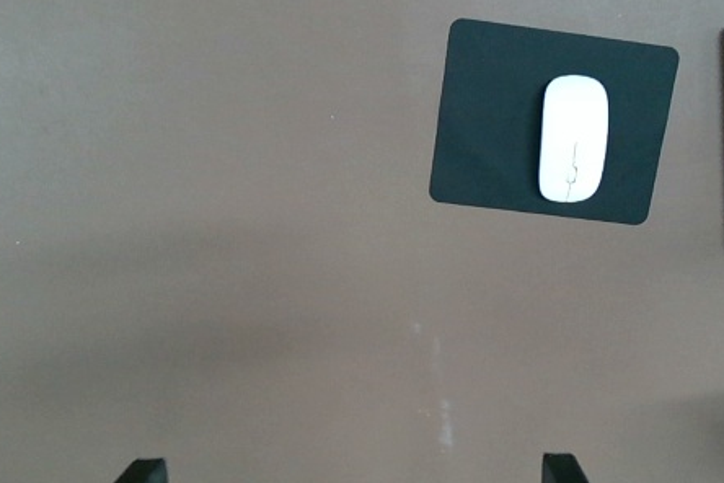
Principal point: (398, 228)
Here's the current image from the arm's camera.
(1) Tell me the coordinates of the mouse in the camera's frame of reference, where the axes are x forward, y left, z up, in cm.
Solution: (55.2, -15.6, 10.5)
